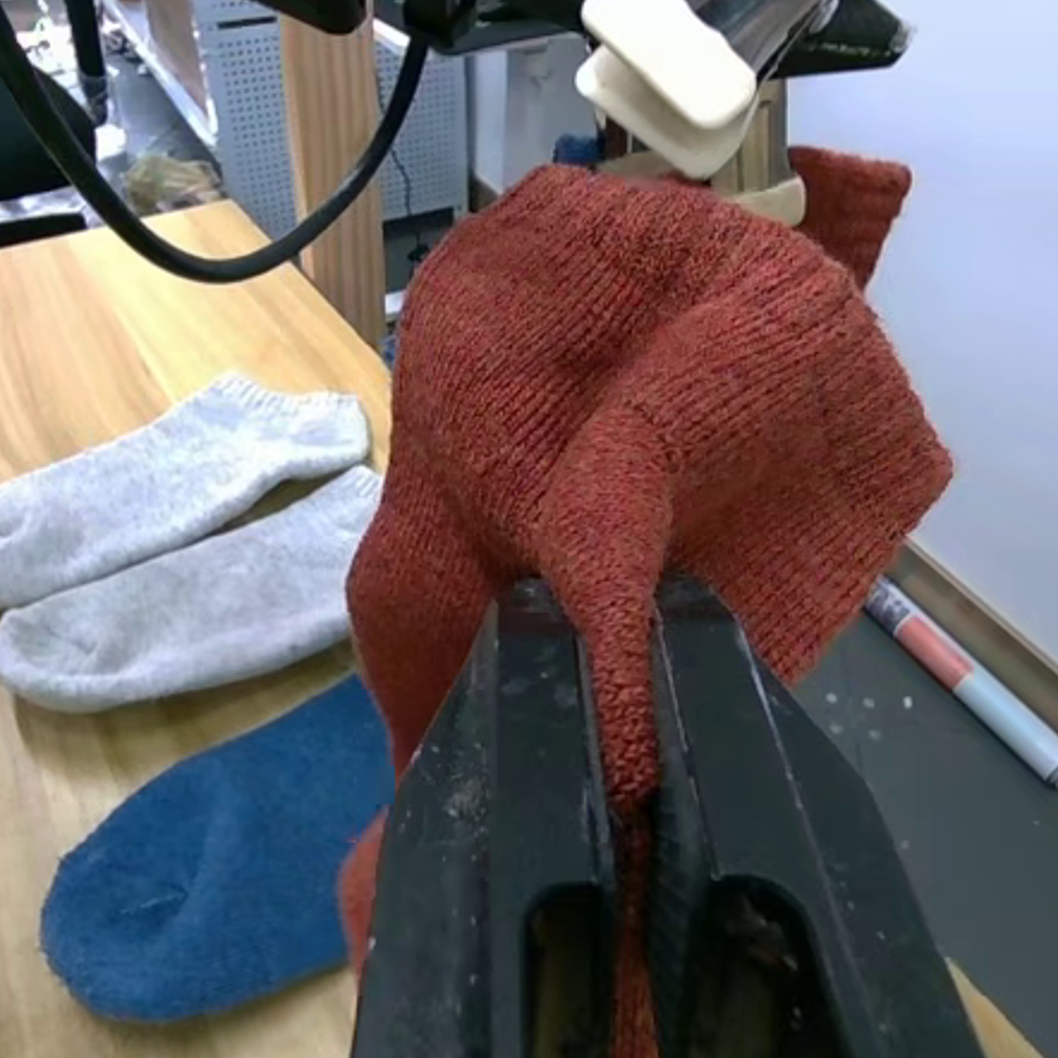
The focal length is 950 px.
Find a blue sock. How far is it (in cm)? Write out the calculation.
Location: (192, 906)
Edges: (178, 767), (288, 985)
Size in the image = √((288 - 178)² + (985 - 767)²) = 244 px
True size ≈ 7.3 cm
Distance = focal length × true size / size in the image = 950 × 7.3 / 244 = 28.4 cm
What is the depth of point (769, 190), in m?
0.162
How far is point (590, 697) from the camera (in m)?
0.071
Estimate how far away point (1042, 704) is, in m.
1.124
